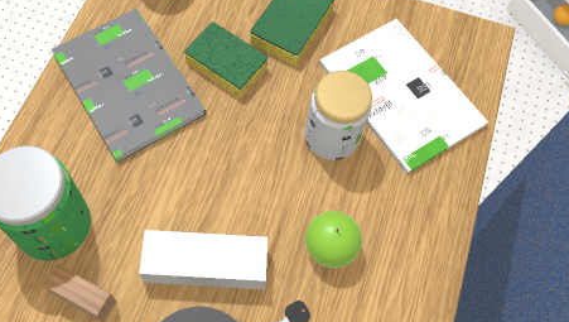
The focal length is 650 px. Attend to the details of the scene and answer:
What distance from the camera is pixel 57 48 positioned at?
828 mm

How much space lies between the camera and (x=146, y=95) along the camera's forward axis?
0.809 metres

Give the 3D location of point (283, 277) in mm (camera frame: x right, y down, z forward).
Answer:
(-2, 129, 744)

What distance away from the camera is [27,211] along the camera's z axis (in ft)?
2.021

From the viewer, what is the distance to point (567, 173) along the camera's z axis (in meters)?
0.974

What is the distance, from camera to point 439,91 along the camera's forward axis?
2.769 feet

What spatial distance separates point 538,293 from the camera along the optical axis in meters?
0.943

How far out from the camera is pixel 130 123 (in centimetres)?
79.2

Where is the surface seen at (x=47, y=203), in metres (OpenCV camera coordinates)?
(-0.228, 0.041, 0.620)

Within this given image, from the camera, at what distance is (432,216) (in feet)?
2.577

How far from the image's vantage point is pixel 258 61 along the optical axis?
32.40 inches
